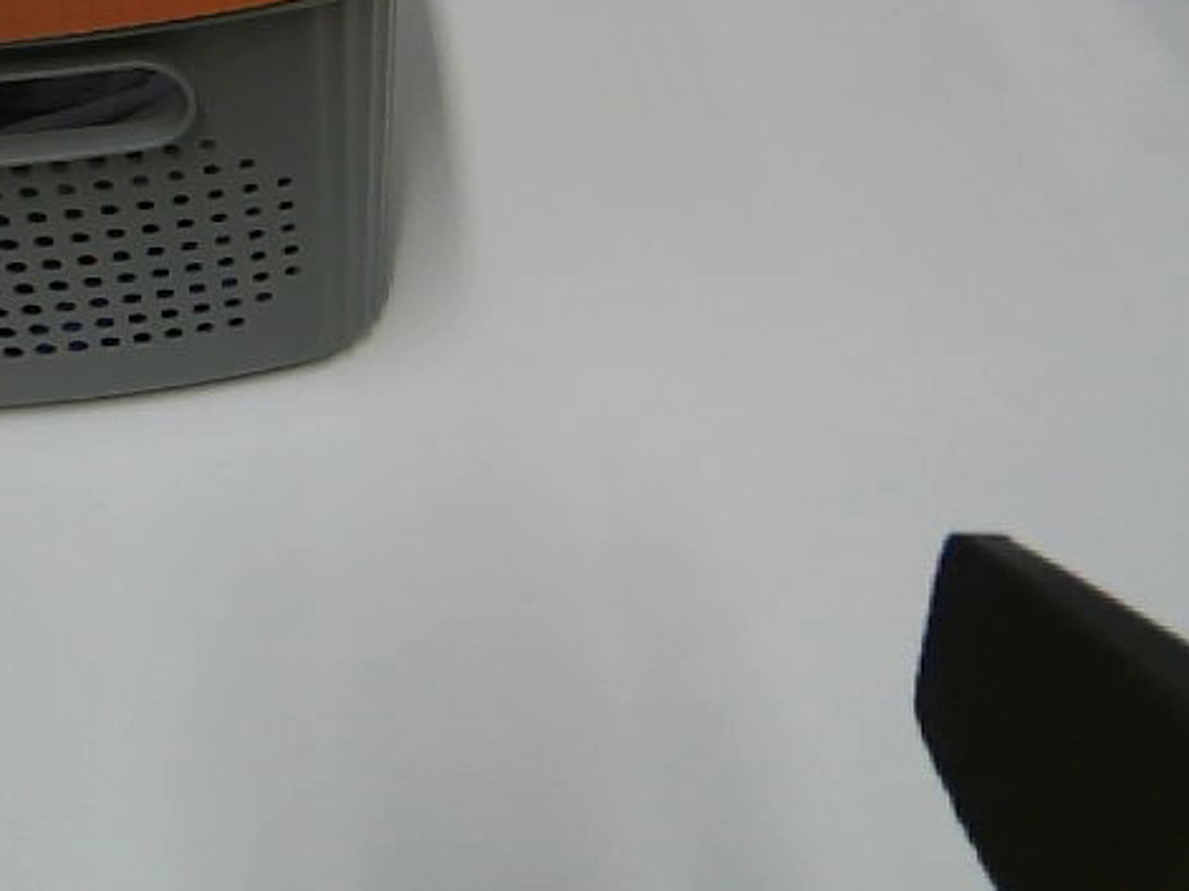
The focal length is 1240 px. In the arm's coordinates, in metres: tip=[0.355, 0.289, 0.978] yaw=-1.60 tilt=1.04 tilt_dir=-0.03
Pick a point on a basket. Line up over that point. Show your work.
Basket: pixel (198, 241)
Going straight down, the gripper lands: below the image
Gap right in the image ≈ -0.067 m
Gap up in the image ≈ 0.206 m
Image right, in the arm's axes = (cos(yaw), sin(yaw)) = (cos(-1.60), sin(-1.60)) = (-0.029, -1.000)
Image up, in the arm's axes = (-sin(yaw), cos(yaw)) = (1.000, -0.029)
Move = gap right · image right + gap up · image up = -0.067 · (-0.029, -1.000) + 0.206 · (1.000, -0.029) = (0.208, 0.061) m
Target = tip + move = (0.355, 0.289) + (0.208, 0.061) = (0.563, 0.350) m
Distance to move = √(0.208² + 0.061²) = 0.217 m
Lined up before the move (within 0.02 m)? 0.217 ≥ 0.02, so no
